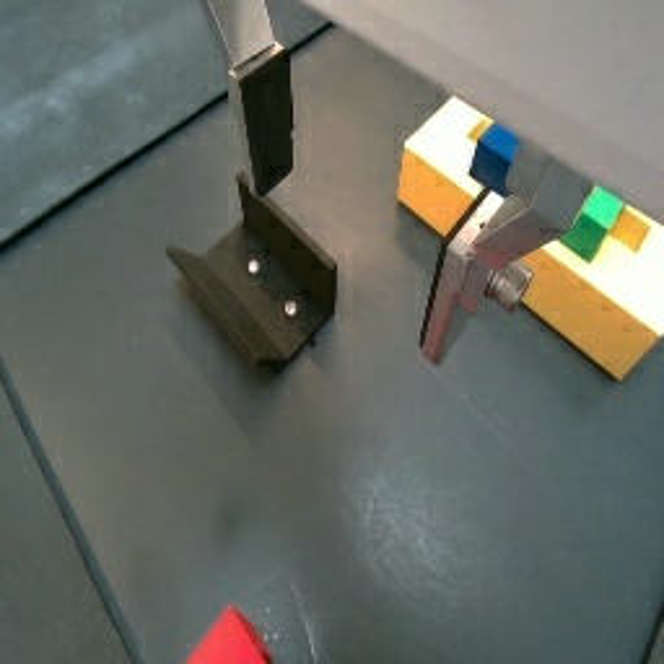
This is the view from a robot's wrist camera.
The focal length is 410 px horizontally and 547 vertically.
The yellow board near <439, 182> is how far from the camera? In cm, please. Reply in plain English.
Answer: The camera sees the yellow board near <439, 182> at a depth of 37 centimetres.
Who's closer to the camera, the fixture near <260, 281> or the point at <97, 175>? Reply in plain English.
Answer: Checking the fixture near <260, 281> against the point at <97, 175>, the one with less depth is the fixture near <260, 281>.
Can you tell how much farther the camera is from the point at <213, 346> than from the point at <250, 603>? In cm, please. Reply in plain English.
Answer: Depth-wise, the point at <213, 346> exceeds the point at <250, 603> by 8 centimetres.
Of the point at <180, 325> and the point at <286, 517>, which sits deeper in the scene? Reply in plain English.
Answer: As for the point at <180, 325> and the point at <286, 517>, the farther away is the point at <180, 325>.
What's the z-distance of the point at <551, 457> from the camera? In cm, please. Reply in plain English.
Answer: Looking through the camera, the point at <551, 457> is about 30 centimetres away.
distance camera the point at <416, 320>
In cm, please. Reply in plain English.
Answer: Measured from the camera, the point at <416, 320> is 36 centimetres away.
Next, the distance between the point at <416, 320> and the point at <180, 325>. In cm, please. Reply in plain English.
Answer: The real-world distance between the point at <416, 320> and the point at <180, 325> is approximately 21 centimetres.
